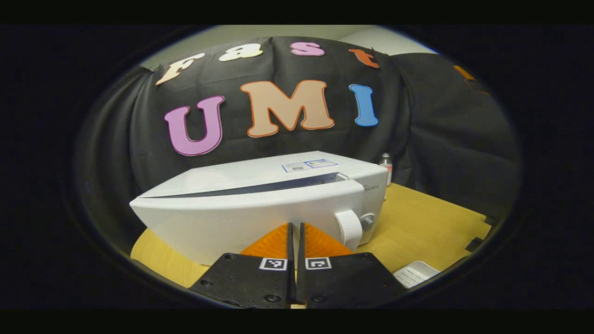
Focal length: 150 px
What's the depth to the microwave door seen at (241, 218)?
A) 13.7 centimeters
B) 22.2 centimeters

A) 13.7 centimeters

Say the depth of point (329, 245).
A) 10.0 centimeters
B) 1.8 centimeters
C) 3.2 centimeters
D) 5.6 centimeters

A) 10.0 centimeters

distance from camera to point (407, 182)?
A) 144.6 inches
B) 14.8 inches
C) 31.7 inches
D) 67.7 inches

C) 31.7 inches

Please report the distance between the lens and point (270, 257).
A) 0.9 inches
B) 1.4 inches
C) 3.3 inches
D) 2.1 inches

C) 3.3 inches

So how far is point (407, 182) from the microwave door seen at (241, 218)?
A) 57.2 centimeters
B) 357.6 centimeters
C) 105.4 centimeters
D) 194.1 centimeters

C) 105.4 centimeters

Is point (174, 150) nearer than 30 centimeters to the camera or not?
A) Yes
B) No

B) No

